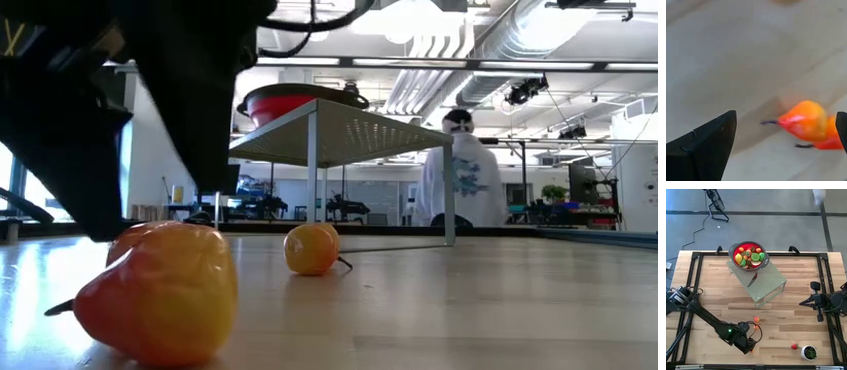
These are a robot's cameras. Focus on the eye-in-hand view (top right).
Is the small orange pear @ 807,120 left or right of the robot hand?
right

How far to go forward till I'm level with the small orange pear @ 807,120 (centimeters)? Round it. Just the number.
1

